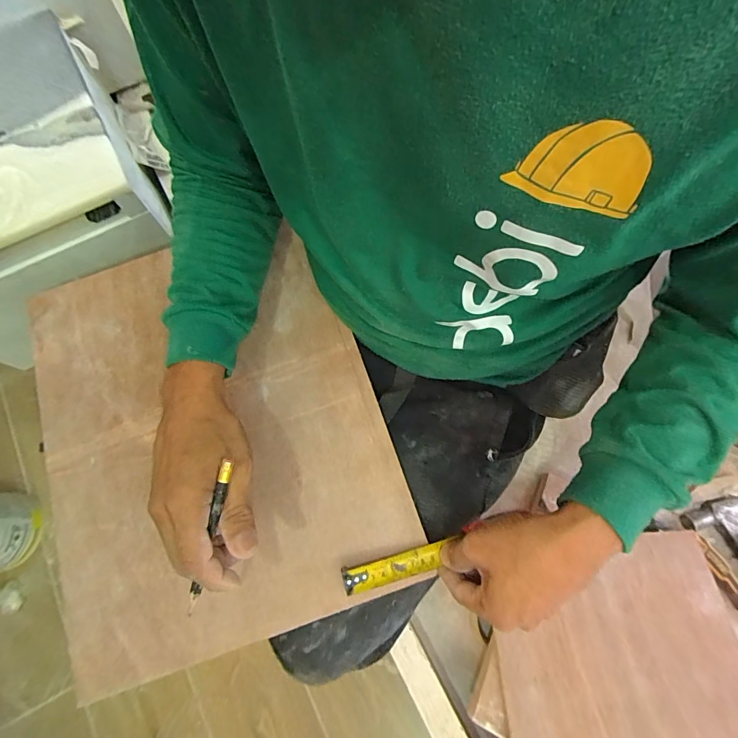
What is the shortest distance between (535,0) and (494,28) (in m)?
0.016

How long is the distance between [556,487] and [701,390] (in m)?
0.290

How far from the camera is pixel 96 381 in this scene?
0.459 m

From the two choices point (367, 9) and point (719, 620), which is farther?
point (719, 620)

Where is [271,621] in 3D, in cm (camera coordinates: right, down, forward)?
(-9.4, 24.4, 38.5)

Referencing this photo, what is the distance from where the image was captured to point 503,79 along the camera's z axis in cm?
17.4

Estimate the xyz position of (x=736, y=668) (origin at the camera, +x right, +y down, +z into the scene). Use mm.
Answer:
(382, 311, 418)

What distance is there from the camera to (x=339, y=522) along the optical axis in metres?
0.403

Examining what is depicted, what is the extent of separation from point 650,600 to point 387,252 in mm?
484

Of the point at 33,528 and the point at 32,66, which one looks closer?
the point at 32,66

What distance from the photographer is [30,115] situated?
1.762 ft

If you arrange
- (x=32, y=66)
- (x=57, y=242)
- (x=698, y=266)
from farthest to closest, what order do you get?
(x=32, y=66), (x=57, y=242), (x=698, y=266)

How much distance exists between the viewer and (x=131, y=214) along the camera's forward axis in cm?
53.9

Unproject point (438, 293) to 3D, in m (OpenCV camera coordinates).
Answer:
(0.058, -0.062, 0.330)

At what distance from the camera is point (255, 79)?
0.832ft

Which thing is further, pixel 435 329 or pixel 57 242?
pixel 57 242

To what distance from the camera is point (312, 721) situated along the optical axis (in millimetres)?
814

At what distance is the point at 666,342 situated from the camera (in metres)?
0.324

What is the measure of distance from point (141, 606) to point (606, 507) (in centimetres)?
43.3

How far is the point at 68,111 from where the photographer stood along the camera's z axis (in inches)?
21.12

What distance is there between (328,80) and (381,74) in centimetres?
3.8

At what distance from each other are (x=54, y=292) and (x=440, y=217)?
0.499m

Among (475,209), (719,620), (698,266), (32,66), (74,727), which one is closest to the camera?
(475,209)
